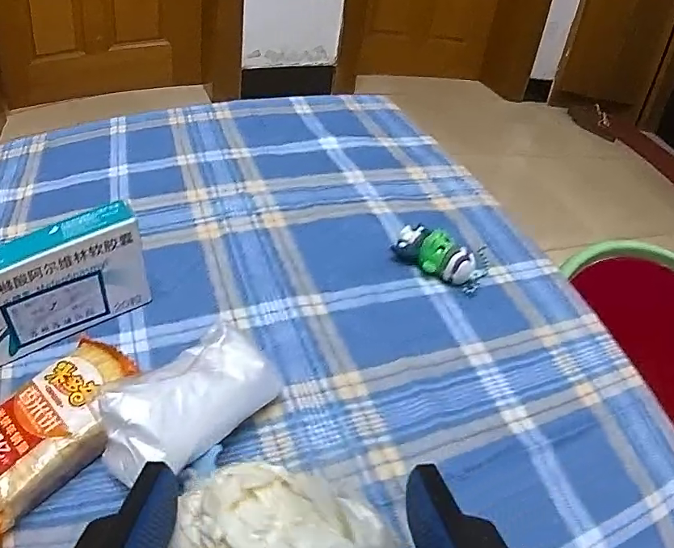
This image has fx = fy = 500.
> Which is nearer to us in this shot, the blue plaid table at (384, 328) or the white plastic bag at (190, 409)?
The white plastic bag.
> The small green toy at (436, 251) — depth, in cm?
Roughly 25.7 cm.
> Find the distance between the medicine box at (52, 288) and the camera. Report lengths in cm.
Roughly 18.2 cm.
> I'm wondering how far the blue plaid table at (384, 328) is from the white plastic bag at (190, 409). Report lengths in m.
Roughly 0.108 m.
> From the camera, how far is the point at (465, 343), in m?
Roughly 0.231 m.
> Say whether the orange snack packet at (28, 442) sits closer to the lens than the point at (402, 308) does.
Yes.
